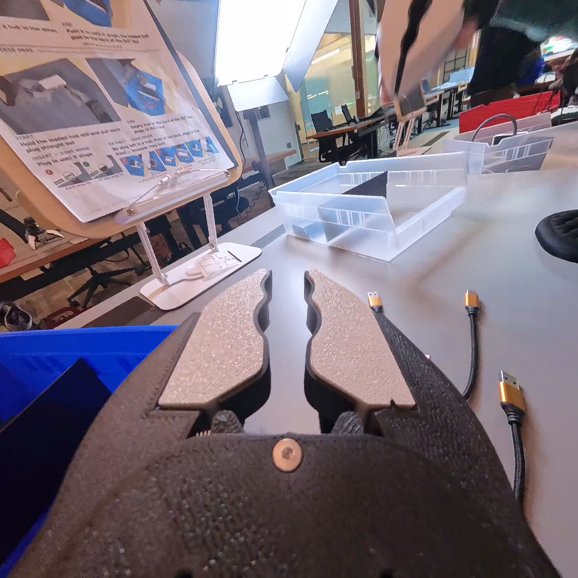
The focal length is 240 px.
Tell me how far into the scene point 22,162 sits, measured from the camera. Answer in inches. about 10.7 in
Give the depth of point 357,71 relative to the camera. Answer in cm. about 449.8 cm
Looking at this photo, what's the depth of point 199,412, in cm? about 6.2 cm
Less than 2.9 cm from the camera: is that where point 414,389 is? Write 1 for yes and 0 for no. 0
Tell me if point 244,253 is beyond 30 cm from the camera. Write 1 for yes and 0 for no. 1
